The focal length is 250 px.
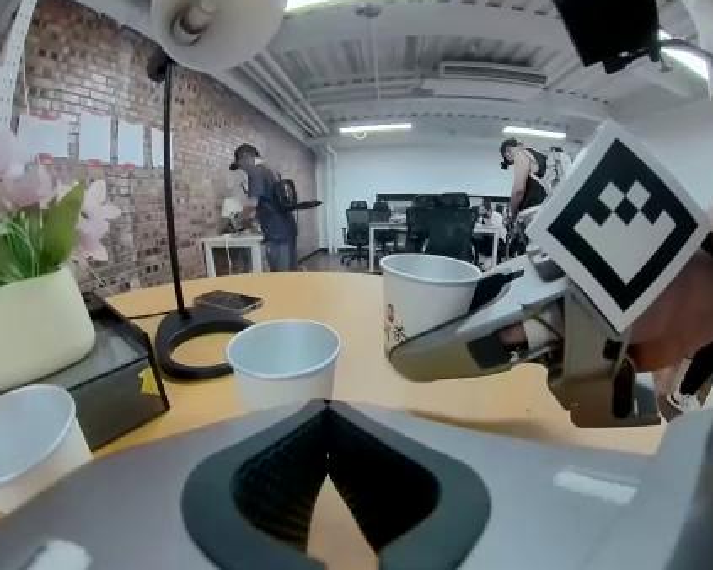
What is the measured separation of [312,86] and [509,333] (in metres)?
4.190

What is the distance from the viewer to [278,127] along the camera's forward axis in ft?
10.860

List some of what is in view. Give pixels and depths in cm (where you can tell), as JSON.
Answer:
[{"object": "end cup", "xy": [19, 444]}, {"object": "black flower box", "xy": [113, 393], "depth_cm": 13.5}]

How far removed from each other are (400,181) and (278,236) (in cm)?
351.6

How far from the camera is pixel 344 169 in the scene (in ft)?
15.407

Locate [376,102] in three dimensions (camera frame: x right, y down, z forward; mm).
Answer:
(357, -2622, 3186)

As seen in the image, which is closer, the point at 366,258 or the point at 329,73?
the point at 329,73

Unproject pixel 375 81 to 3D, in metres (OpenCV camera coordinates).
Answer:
(0.323, -2.696, 2.845)

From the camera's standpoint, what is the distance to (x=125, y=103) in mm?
980

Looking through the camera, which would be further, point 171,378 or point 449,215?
point 449,215

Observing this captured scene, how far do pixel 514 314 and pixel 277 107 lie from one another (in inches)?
163.33

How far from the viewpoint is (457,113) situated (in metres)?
4.047

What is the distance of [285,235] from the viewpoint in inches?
77.27

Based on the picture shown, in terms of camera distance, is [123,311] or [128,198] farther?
[128,198]

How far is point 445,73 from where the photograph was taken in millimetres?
2431

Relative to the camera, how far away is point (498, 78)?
236.4cm

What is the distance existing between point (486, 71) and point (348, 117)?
2562 mm

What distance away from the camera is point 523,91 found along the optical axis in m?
2.567
